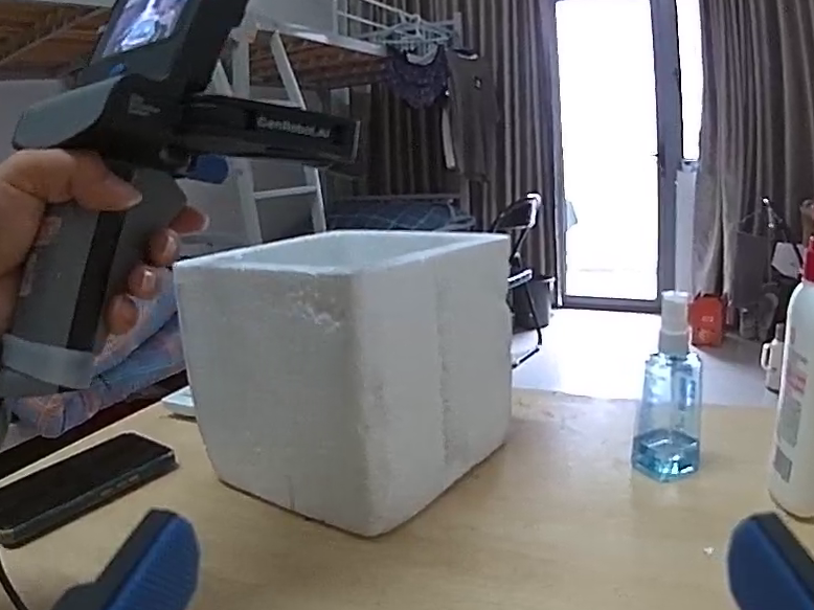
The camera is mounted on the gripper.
Question: Which side of the image would the box located at column 346, row 362 move toward on its way to the small spray bottle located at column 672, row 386, the left or the right?
Answer: Right.

Question: Compared with 40 cm, is the box located at column 346, row 362 narrower? (Y/N)
Answer: Y.

